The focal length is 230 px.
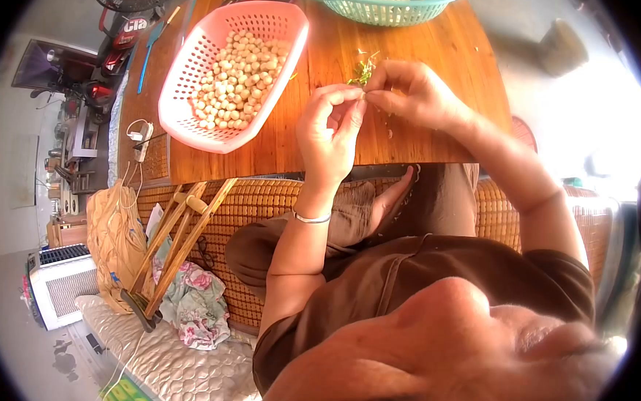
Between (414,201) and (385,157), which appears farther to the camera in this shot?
(414,201)

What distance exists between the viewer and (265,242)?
464mm

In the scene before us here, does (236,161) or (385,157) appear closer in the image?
(385,157)

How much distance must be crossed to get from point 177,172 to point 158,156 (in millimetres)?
571

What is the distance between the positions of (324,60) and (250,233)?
1.227 ft

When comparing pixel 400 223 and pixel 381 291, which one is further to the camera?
pixel 400 223

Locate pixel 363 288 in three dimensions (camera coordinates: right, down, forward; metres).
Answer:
(0.060, 0.119, 0.287)

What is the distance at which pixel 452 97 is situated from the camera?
8.35 inches

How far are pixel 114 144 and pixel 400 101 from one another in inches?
61.71

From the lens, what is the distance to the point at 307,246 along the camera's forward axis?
0.360 metres

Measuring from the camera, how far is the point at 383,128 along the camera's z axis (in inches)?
12.05

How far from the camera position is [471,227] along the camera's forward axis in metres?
0.435

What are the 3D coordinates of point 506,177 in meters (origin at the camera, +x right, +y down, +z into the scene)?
(0.256, -0.032, 0.230)

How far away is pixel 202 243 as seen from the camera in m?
0.705

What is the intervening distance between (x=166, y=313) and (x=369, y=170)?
1.090 metres

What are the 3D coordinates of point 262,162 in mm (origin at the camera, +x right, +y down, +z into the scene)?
(-93, -61, 353)

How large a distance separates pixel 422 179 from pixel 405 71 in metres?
0.335

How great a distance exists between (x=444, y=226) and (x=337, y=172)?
0.300m

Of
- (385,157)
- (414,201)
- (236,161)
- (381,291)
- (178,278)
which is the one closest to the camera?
(381,291)

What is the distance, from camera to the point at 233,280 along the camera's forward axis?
0.681 metres

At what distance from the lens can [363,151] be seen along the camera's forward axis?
1.042ft

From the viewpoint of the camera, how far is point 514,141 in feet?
0.678

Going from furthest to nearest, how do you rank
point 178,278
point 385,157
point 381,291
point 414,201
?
point 178,278, point 414,201, point 385,157, point 381,291
